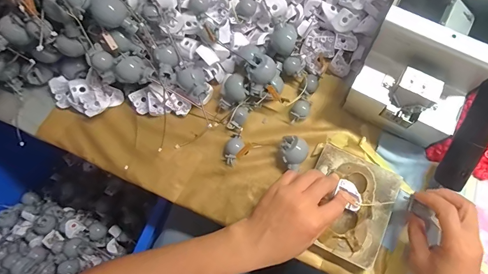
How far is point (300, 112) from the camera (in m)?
0.41
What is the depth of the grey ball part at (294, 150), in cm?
39.3
